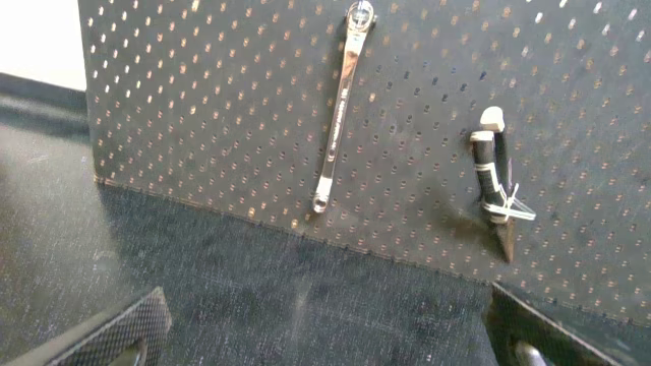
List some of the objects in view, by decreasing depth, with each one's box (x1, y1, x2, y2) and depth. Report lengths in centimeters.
1. black perforated board: [80, 0, 651, 323]; 34.4 cm
2. silver ratchet wrench: [313, 0, 375, 214]; 28.4 cm
3. black tool with white string: [470, 107, 536, 262]; 26.3 cm

